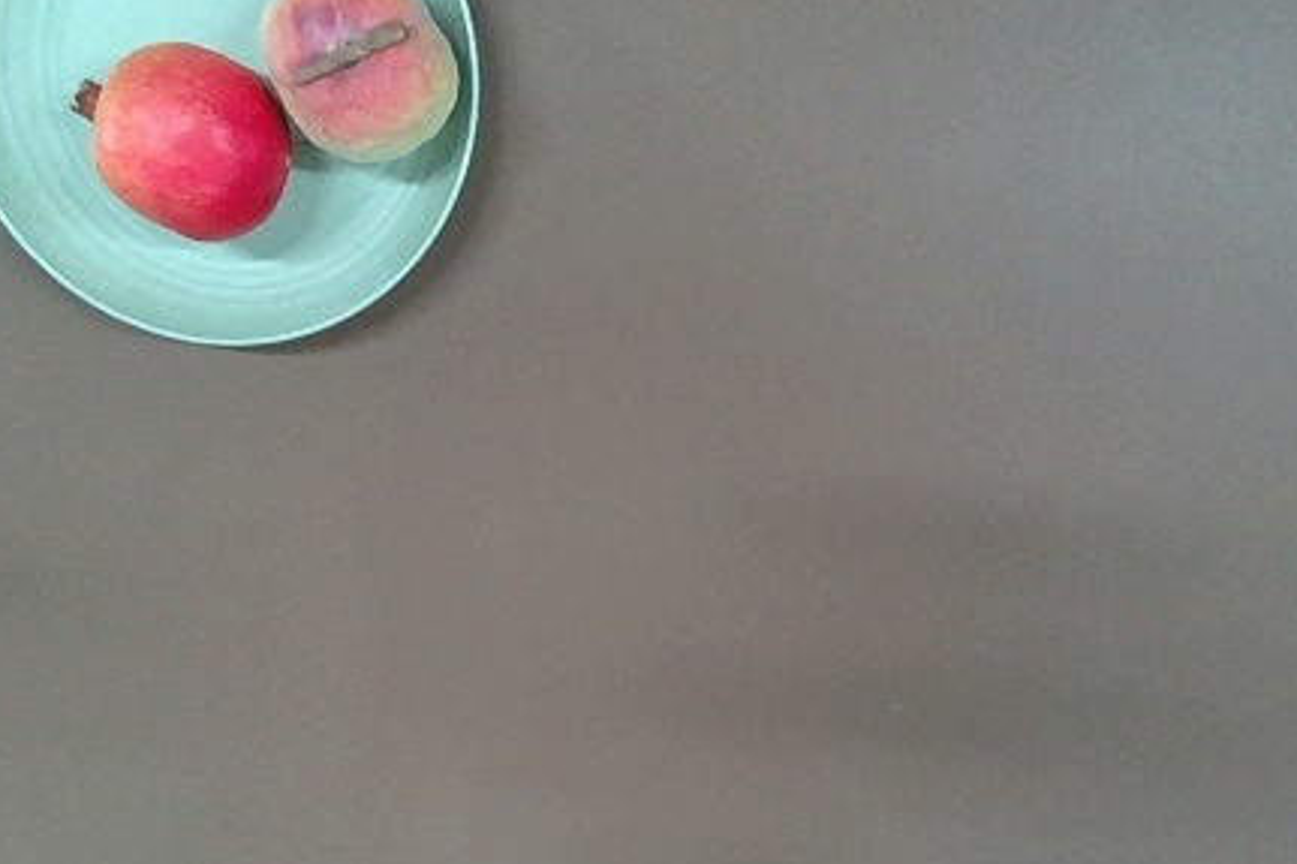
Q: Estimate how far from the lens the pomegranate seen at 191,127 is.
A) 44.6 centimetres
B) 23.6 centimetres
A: A) 44.6 centimetres
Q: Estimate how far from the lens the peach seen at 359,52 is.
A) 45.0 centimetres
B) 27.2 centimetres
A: A) 45.0 centimetres
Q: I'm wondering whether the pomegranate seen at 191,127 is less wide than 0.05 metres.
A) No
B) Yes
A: A) No
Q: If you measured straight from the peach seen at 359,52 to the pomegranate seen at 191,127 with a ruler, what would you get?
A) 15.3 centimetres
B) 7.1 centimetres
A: B) 7.1 centimetres
